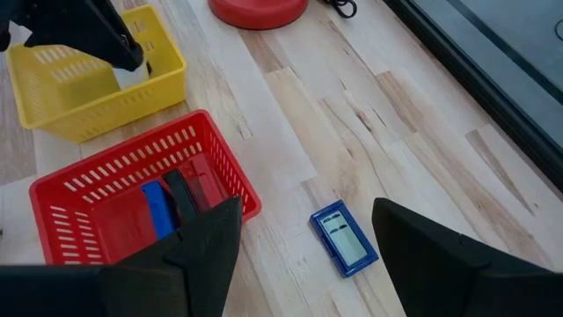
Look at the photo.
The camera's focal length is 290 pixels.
Prompt: distance gripper fingertips→the yellow tray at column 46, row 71? Measure in centimetres. Return JSON.
Response: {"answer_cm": 35.6}

Prompt: Checking: how far is the red basket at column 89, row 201 from my camera right now? Measure in centimetres. Return JSON.
Response: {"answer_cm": 26.5}

Prompt: Is the red basket left or right of the gripper, and by how much? Measure in centimetres. Return JSON. Positive means left.
Response: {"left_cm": 19.0}

